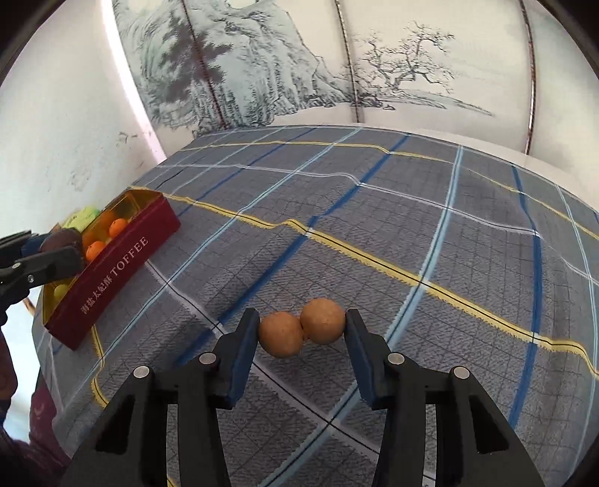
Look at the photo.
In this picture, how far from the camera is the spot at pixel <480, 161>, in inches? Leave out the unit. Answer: 10.3
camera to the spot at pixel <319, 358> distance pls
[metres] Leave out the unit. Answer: 0.129
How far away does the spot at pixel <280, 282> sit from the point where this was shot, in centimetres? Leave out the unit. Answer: 17.7
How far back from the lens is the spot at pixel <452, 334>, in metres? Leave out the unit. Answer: 0.117
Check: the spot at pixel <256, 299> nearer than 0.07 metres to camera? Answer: No.
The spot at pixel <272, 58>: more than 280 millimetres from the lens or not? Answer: Yes.
